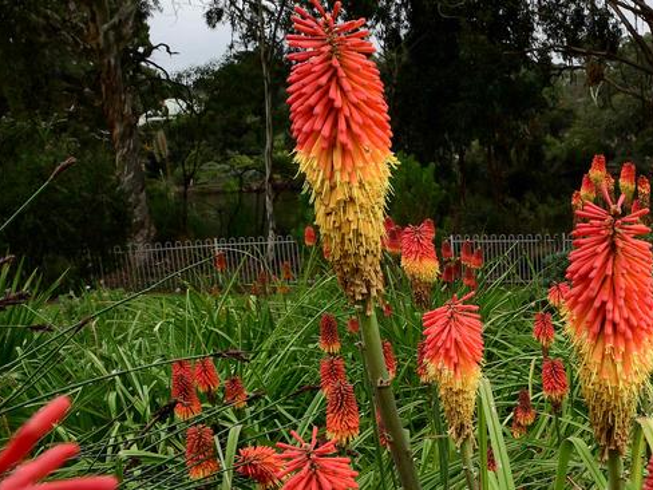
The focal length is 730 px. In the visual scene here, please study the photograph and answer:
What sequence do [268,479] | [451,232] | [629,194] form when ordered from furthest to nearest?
[451,232] > [629,194] > [268,479]

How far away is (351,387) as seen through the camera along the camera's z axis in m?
2.21

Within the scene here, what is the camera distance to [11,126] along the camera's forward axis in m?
14.0

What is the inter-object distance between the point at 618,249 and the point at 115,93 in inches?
673

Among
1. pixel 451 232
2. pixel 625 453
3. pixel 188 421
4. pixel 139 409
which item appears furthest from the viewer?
pixel 451 232

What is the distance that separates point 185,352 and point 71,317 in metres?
2.39

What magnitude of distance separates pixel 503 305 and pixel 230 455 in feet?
12.2

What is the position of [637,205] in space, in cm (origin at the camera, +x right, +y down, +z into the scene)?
(195, -25, 458)

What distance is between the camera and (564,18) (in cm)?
1891

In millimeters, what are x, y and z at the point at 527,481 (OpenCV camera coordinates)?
(854, 1002, 3095)

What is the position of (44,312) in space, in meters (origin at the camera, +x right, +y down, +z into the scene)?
(-2.29, 0.55, 5.91)

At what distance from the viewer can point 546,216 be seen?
19971 millimetres

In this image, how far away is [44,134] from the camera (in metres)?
14.4

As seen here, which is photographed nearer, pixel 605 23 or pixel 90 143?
pixel 605 23

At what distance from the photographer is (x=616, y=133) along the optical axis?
89.9ft

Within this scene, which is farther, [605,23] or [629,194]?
[605,23]

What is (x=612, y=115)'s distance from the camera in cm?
2775

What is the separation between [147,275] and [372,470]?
15.1 metres

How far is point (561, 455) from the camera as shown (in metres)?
1.65

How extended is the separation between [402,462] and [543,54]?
19160 millimetres

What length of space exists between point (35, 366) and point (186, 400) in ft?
8.08

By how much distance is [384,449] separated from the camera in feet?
9.12

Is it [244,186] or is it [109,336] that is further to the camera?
[244,186]
